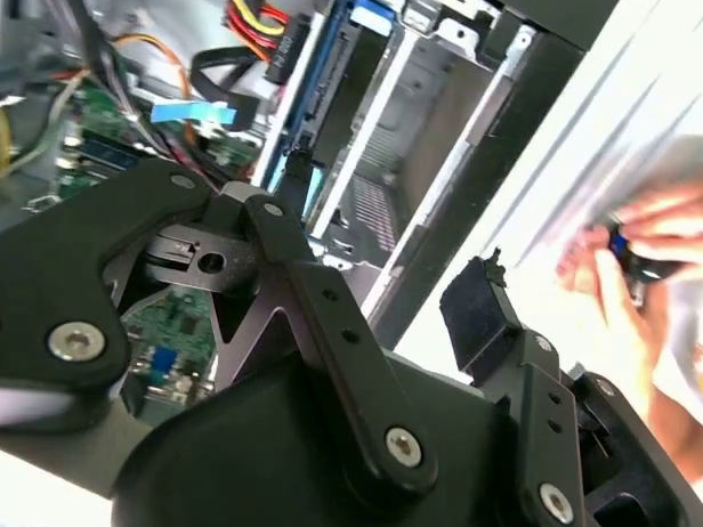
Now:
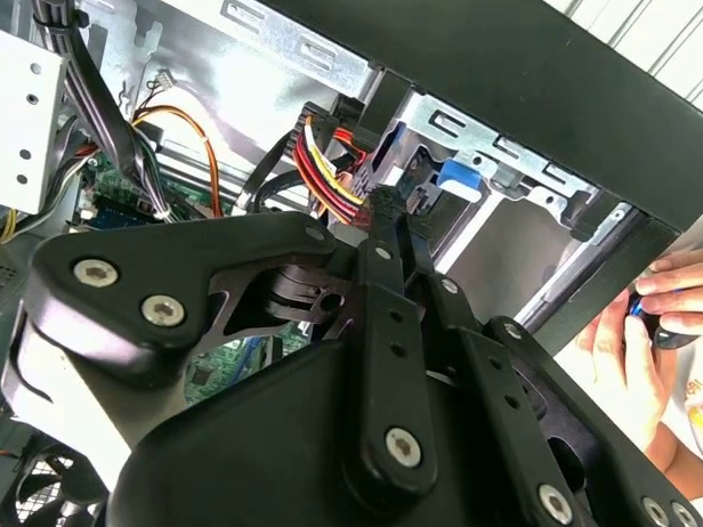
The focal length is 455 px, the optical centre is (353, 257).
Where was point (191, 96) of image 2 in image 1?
[167, 31]
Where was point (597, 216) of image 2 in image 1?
[503, 40]
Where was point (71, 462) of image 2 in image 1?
hidden
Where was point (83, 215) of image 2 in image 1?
[68, 141]
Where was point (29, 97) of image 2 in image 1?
out of view
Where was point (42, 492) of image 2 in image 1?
hidden
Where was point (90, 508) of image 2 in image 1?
hidden
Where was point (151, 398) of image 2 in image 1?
on the gripper
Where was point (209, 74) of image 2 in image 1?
[182, 9]
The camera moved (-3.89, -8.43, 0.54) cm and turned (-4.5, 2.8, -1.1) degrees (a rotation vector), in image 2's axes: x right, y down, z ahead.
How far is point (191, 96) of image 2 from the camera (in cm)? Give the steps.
In image 1: (167, 31)
Lens distortion: small
Corrected for the turn = (167, 31) rotated by (4.5, -2.8, 1.1) degrees = (136, -25)
Disparity in y = -25 − 96 = -121 px
Pixels from centre = -25 − 257 = -282 px
Depth = (focal length × move down − pixels from centre × move ahead) / disparity = (455 × (-8.43) − (-282) × 0.54) / (-121) = (-3835.65 − (-152.28)) / (-121) = -3683.37 / (-121) = 30.4 cm
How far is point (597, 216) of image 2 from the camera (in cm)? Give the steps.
In image 1: (503, 40)
Lens distortion: small
Corrected for the turn = (503, 40) rotated by (4.5, -2.8, 1.1) degrees = (489, 1)
Disparity in y = 1 − 216 = -215 px
Pixels from centre = 1 − 257 = -256 px
Depth = (focal length × move down − pixels from centre × move ahead) / disparity = (455 × (-8.43) − (-256) × 0.54) / (-215) = (-3835.65 − (-138.24)) / (-215) = -3697.41 / (-215) = 17.2 cm
